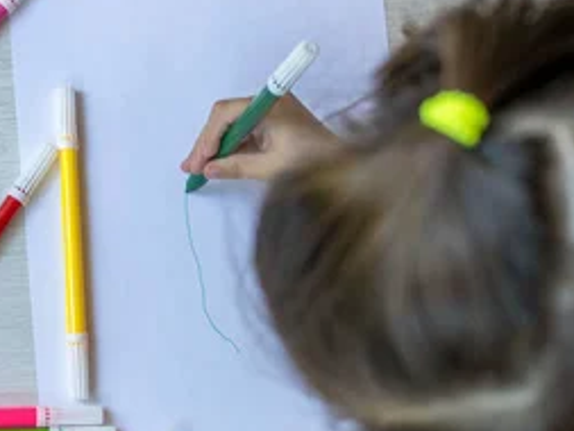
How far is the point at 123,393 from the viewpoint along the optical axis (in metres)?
0.56

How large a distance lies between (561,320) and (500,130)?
2.3 inches

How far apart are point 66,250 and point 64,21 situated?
4.9 inches

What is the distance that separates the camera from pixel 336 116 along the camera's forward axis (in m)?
0.56

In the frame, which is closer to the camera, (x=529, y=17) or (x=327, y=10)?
(x=529, y=17)

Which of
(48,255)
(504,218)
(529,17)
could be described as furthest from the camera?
(48,255)

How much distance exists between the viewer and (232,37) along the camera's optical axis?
1.98 ft

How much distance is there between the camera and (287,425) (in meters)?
0.58

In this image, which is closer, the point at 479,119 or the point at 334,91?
the point at 479,119

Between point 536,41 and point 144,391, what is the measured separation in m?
0.29

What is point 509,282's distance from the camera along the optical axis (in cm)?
33

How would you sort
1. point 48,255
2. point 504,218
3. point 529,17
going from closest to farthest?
point 504,218 < point 529,17 < point 48,255

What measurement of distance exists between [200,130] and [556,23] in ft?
0.80

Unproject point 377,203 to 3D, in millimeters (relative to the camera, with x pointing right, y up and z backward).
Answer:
(27, 4, -341)

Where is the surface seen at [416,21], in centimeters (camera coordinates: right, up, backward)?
(7, 10, -62)

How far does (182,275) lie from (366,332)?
0.24m

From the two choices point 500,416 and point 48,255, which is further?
point 48,255

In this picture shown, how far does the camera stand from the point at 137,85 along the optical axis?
0.59m

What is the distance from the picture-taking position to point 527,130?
33 centimetres

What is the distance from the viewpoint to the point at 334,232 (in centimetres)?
35

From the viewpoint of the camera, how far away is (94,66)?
23.0 inches

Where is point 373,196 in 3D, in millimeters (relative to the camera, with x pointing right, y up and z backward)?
(26, 6, -342)

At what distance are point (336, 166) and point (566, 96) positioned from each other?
71 mm
